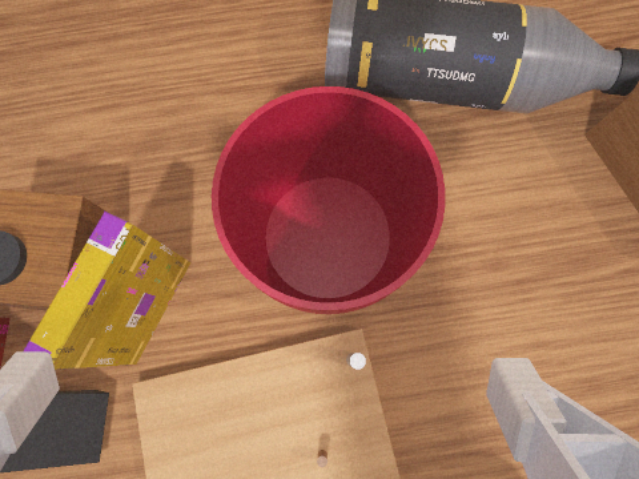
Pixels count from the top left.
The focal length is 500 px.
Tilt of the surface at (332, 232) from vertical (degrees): 90°
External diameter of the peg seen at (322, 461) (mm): 6 mm
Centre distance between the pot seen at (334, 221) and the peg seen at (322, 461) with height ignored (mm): 143 mm
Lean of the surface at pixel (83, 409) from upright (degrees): 43°
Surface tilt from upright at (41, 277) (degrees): 90°
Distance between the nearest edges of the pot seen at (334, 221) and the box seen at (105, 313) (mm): 38 mm
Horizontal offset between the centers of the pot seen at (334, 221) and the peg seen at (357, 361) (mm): 86 mm
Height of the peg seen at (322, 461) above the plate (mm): 20 mm
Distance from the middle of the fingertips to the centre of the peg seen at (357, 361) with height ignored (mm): 29 mm
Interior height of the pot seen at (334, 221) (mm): 100 mm
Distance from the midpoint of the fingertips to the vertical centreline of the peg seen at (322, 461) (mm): 59 mm
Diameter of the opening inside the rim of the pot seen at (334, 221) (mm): 113 mm
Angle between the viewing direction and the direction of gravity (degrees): 13°
